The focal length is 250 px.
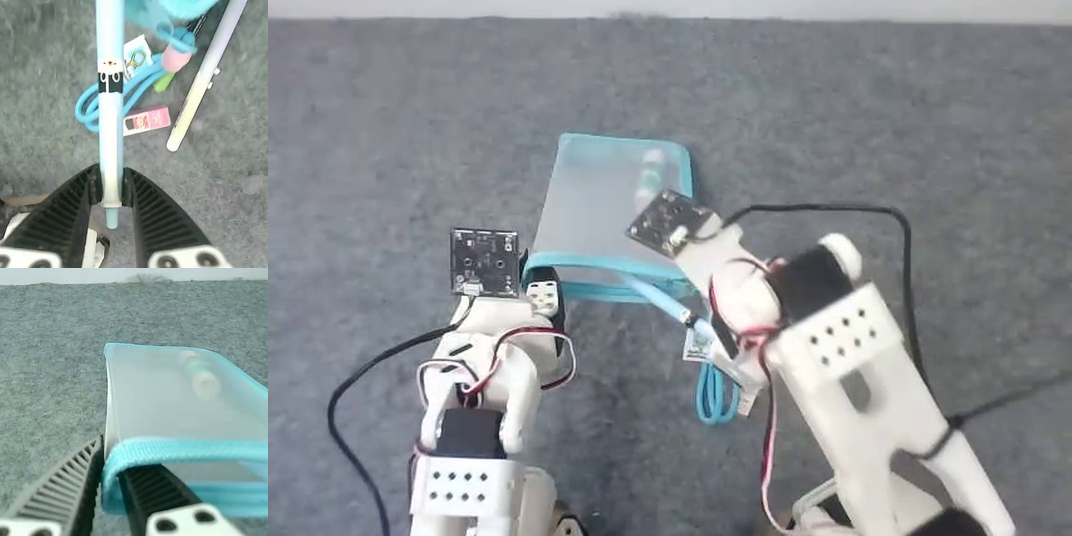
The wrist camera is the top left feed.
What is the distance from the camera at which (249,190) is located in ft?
0.840

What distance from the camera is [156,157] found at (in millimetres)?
238

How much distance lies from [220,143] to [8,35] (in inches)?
7.95

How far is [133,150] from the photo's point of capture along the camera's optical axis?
0.234 metres

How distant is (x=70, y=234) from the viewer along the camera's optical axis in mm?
86

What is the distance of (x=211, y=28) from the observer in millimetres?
202

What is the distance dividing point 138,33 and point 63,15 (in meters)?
0.059

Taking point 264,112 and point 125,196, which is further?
point 264,112

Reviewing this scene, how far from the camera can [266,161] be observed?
24.6 centimetres

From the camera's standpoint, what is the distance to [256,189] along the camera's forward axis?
25.6cm

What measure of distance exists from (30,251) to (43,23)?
0.568 ft

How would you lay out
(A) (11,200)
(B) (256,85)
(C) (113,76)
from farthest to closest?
1. (A) (11,200)
2. (B) (256,85)
3. (C) (113,76)

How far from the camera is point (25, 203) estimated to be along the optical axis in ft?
0.811

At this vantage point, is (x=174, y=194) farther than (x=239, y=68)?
Yes

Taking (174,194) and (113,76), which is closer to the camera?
(113,76)

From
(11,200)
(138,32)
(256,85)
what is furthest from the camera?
(11,200)

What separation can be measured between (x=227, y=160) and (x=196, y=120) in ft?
0.170

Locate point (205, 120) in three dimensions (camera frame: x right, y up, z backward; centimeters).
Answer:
(6.5, 1.2, -22.8)

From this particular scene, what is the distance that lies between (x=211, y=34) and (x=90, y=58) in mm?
99

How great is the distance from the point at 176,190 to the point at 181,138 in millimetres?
59

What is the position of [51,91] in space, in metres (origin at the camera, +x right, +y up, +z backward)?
(-0.070, 0.036, -0.212)

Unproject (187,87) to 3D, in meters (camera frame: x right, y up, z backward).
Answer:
(0.046, 0.040, -0.217)

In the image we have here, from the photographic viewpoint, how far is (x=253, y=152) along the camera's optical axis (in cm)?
24.2
